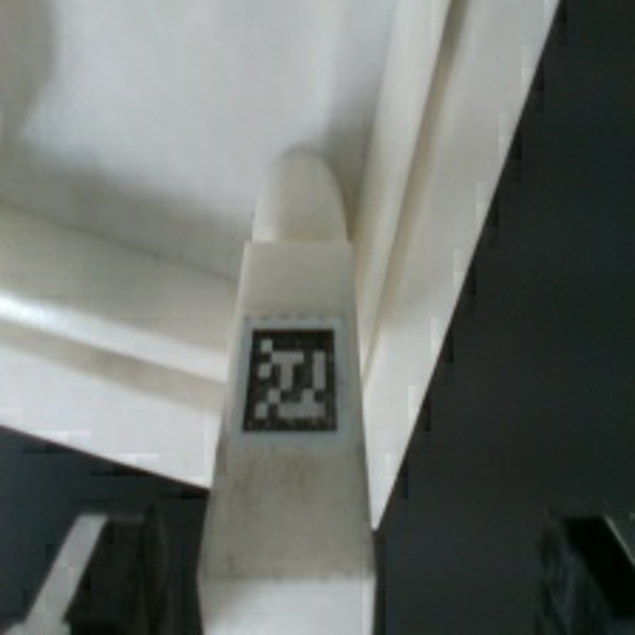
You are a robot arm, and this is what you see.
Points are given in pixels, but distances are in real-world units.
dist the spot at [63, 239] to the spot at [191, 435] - 5.7 centimeters
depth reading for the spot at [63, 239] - 15.3 centimeters
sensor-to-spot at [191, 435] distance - 15.4 centimeters
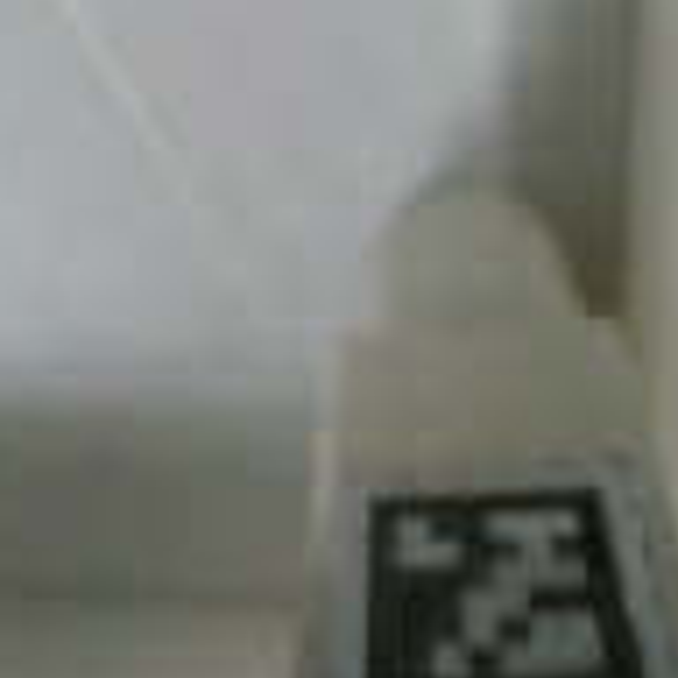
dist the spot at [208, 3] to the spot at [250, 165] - 1.2 centimeters
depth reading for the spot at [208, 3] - 13.7 centimeters
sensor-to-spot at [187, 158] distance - 14.0 centimeters
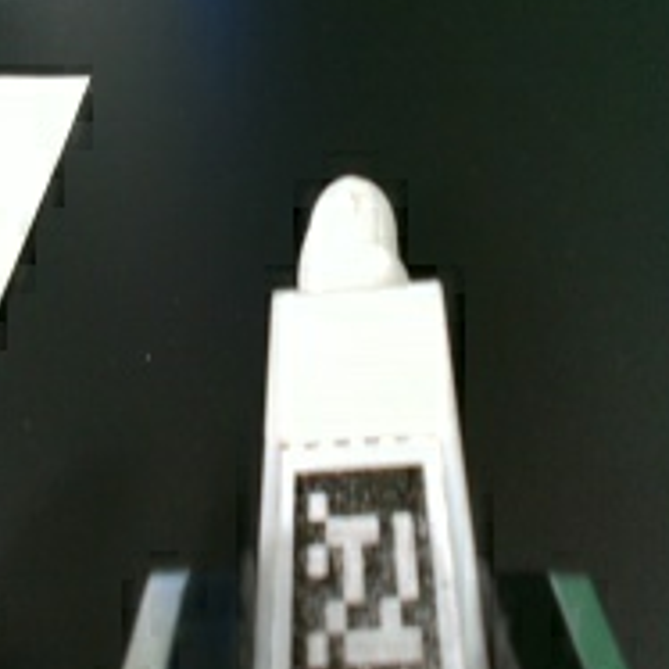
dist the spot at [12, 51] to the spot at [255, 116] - 9.8 centimeters
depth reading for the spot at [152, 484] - 12.5 centimeters
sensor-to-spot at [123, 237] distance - 16.0 centimeters
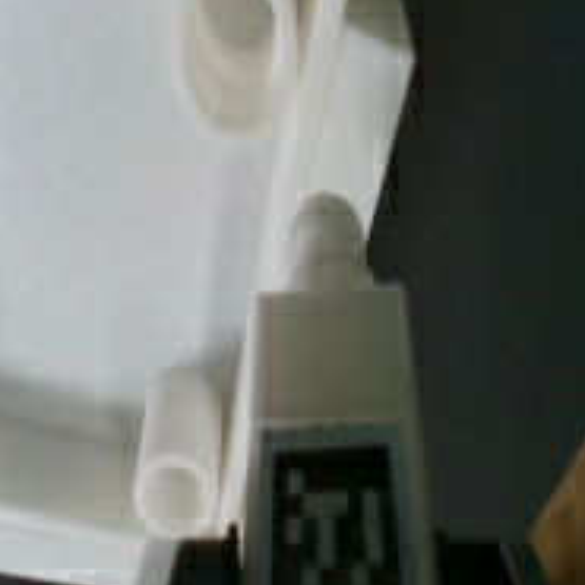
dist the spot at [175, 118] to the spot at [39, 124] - 4.3 centimeters
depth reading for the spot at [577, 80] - 16.9 centimeters
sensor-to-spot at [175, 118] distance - 16.4 centimeters
